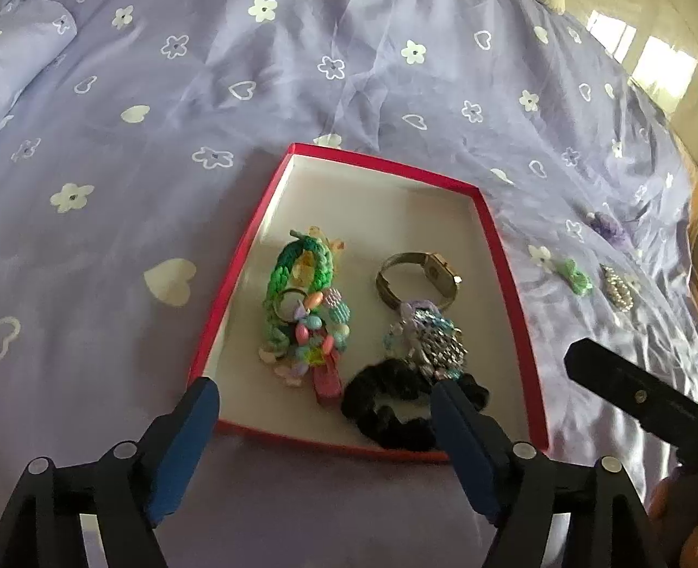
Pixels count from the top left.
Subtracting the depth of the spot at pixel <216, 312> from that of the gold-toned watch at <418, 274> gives 90mm.
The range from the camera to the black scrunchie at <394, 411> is 188mm.
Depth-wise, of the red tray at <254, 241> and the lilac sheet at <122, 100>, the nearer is the red tray.
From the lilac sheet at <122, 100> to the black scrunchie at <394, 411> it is 463mm.
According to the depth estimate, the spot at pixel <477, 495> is 69mm from the camera.
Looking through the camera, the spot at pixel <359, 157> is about 341mm away.
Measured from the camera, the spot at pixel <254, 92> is 379mm away.
